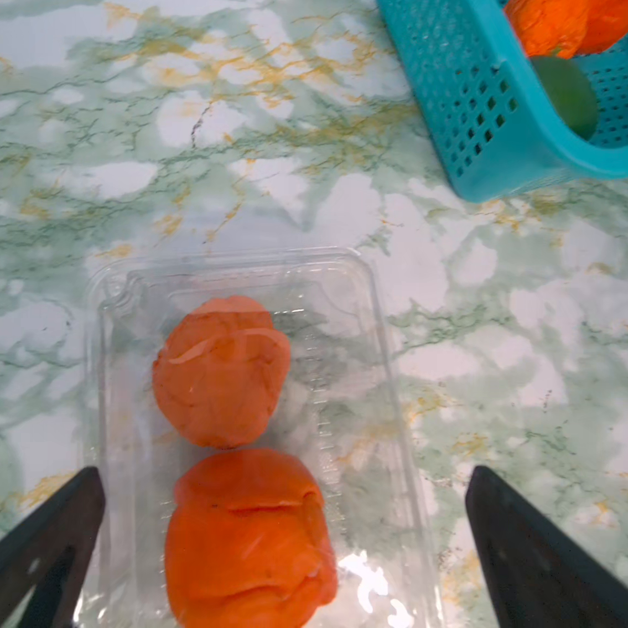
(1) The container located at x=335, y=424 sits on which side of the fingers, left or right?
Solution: right
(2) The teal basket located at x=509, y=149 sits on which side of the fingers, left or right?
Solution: right
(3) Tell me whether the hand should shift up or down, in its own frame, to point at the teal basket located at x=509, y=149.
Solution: up
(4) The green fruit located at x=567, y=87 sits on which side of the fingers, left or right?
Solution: right
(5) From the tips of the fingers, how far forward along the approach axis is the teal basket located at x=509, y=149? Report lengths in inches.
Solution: 6.0
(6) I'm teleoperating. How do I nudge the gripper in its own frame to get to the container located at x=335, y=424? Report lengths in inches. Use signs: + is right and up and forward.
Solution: 1.3, -3.3, 3.8
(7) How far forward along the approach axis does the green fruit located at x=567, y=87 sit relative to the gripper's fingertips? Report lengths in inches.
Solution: 7.7
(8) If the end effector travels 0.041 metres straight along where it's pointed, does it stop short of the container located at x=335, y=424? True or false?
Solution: true
